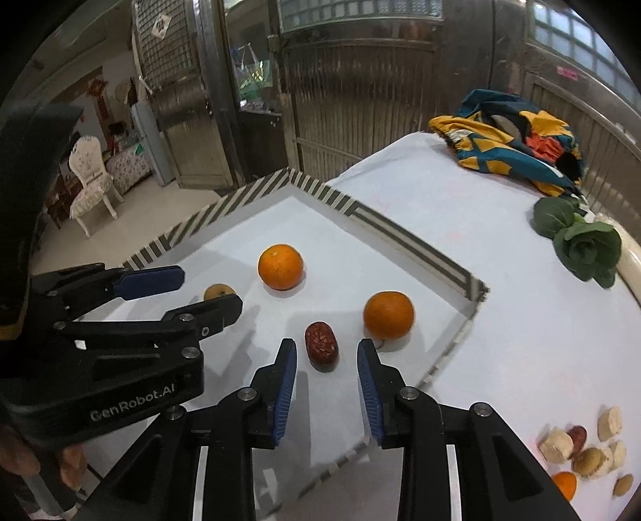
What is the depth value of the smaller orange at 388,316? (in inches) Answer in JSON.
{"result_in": 5.4}
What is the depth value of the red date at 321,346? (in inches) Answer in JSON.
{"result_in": 5.6}
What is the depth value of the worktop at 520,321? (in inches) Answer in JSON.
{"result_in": 6.1}
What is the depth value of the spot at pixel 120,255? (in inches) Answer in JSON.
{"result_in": 59.9}
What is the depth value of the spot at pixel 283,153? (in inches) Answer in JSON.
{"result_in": 51.4}
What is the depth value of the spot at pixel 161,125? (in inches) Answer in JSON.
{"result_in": 60.8}
